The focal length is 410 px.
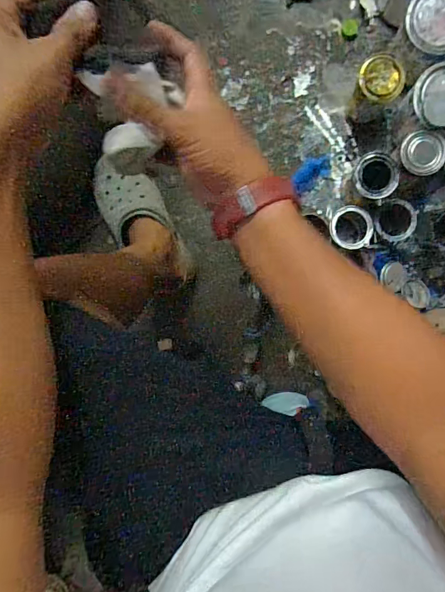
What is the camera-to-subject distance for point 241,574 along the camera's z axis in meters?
0.292

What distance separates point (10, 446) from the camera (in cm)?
29.7

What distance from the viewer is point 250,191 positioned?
32.1 centimetres

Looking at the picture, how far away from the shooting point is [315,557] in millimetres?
290

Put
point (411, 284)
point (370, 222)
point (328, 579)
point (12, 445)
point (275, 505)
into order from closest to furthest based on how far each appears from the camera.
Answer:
point (328, 579) → point (12, 445) → point (275, 505) → point (370, 222) → point (411, 284)

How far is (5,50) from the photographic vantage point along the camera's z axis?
28.9 centimetres

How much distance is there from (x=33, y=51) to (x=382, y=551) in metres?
0.421

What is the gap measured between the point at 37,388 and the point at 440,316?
28.66 inches

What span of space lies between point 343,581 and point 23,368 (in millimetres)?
270

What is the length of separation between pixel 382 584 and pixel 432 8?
785 mm

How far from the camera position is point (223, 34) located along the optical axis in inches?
31.35

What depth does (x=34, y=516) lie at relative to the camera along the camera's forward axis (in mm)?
299

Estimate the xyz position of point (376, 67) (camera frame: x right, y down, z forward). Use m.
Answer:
(0.256, -0.375, 0.656)

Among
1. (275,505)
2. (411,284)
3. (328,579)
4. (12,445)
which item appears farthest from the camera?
(411,284)

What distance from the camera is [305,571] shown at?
0.282 m

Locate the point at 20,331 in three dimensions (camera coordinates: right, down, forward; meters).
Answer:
(-0.144, 0.026, 0.311)

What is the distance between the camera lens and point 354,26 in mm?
778

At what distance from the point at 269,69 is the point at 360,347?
701 mm

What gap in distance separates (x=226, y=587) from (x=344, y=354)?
0.185 metres

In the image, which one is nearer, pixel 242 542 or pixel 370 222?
pixel 242 542

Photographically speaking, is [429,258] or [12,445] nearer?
[12,445]

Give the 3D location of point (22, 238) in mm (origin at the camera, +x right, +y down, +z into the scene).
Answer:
(-142, -41, 311)

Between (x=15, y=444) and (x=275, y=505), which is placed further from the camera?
(x=275, y=505)
